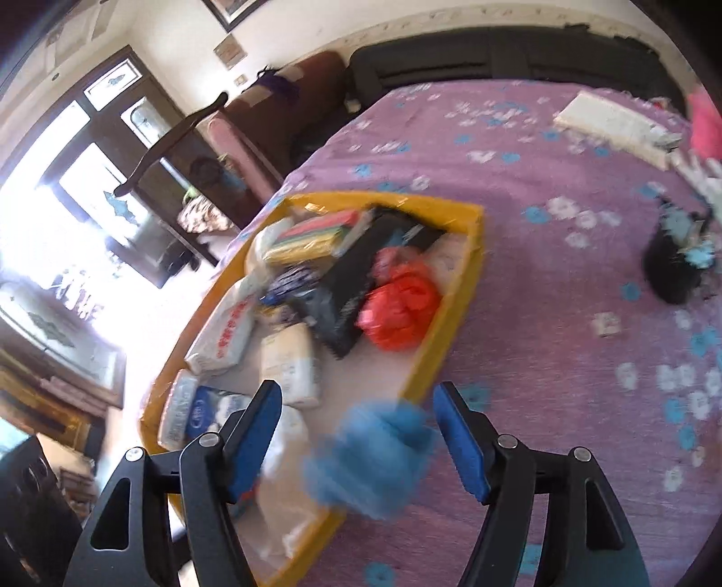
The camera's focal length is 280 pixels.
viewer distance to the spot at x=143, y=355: 1958 mm
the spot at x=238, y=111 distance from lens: 918 mm
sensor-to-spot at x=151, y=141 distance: 1919 mm
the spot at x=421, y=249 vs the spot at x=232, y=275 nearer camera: The spot at x=421, y=249
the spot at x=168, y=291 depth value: 2333 mm
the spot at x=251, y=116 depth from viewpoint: 965 mm
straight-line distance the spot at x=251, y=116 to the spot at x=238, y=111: 70 mm
